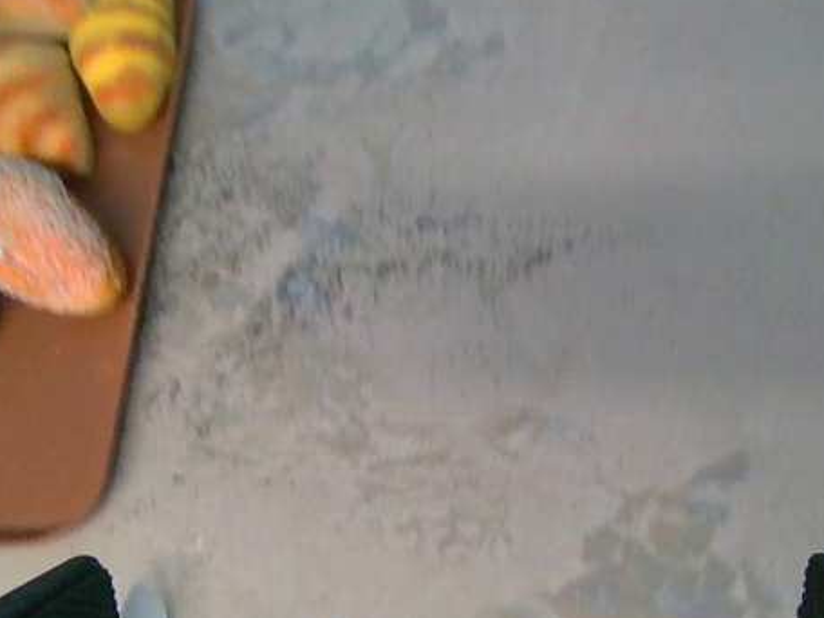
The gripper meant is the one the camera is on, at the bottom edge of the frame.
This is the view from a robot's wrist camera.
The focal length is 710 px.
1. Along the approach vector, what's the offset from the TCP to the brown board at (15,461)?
Still 8.5 in.
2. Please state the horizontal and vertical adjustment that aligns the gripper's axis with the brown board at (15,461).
Move 8.7 in left and 5.6 in down.
